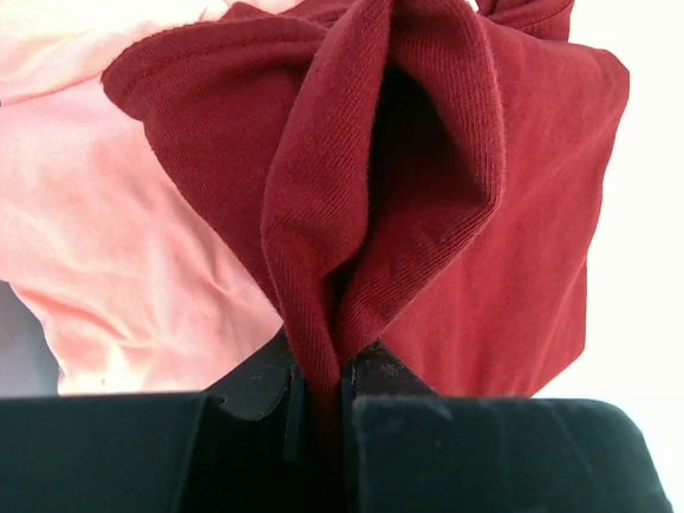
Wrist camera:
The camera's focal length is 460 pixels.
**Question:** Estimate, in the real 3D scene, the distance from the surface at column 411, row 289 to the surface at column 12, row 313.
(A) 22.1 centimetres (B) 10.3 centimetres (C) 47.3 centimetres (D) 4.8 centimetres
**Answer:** (A) 22.1 centimetres

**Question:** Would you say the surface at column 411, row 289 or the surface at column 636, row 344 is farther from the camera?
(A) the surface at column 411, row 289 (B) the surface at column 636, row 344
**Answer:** (B) the surface at column 636, row 344

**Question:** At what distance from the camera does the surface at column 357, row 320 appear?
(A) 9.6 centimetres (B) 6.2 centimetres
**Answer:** (A) 9.6 centimetres

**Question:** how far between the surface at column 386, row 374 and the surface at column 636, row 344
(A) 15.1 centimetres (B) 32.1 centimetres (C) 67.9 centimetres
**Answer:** (B) 32.1 centimetres

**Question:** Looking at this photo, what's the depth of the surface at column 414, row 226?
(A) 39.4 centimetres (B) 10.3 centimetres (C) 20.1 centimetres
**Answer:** (B) 10.3 centimetres

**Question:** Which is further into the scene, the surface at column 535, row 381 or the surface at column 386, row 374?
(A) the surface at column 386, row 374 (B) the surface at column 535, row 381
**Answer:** (B) the surface at column 535, row 381

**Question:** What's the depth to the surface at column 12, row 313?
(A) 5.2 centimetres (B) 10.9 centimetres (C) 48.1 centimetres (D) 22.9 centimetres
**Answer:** (D) 22.9 centimetres

